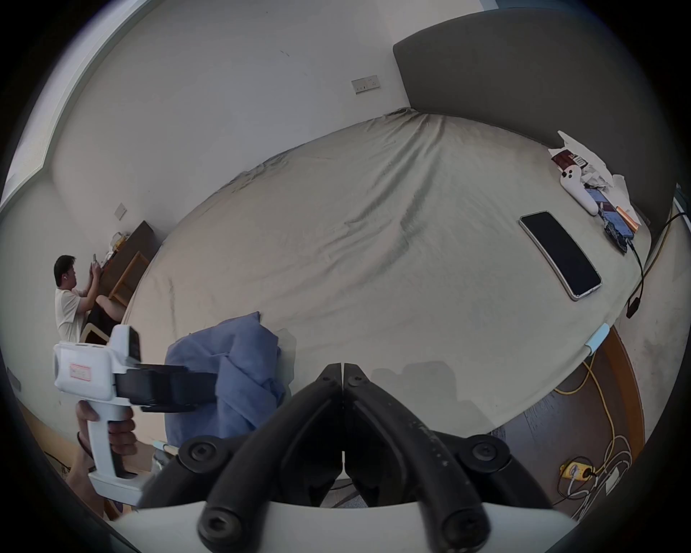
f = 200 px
Measured from the camera, the farther of the spot at (x=168, y=238) and the spot at (x=436, y=224) is the spot at (x=168, y=238).
The vector from the spot at (x=312, y=277) to the spot at (x=436, y=224) has a length of 0.211 metres.
The spot at (x=168, y=238) and the spot at (x=261, y=189) are 0.982 metres apart.
The distance from the camera to the spot at (x=298, y=321) comes out to 0.265 metres.
A straight line from the spot at (x=300, y=368) to the spot at (x=294, y=351) would be 0.024 metres long.
Of the spot at (x=294, y=351) and the spot at (x=261, y=189), the lower depth value goes to the spot at (x=294, y=351).
